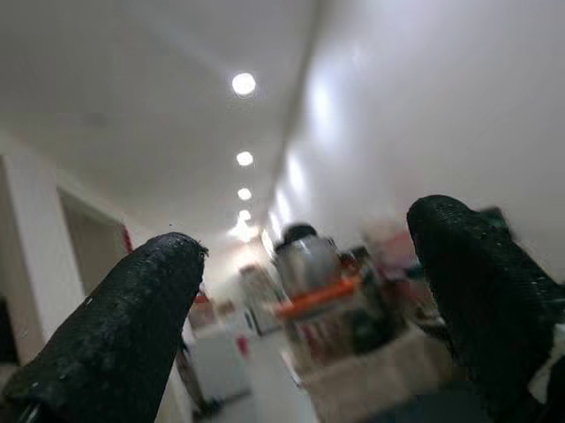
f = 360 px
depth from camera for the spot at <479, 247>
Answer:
roughly 0.07 metres
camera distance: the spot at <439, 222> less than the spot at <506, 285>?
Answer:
no
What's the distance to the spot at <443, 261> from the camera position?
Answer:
roughly 0.08 metres
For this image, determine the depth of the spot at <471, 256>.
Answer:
roughly 0.07 metres
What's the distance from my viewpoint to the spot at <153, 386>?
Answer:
roughly 0.07 metres
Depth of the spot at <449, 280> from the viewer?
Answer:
roughly 0.08 metres
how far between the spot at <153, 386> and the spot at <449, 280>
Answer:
roughly 0.07 metres
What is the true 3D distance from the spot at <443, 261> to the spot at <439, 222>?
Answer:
roughly 0.01 metres
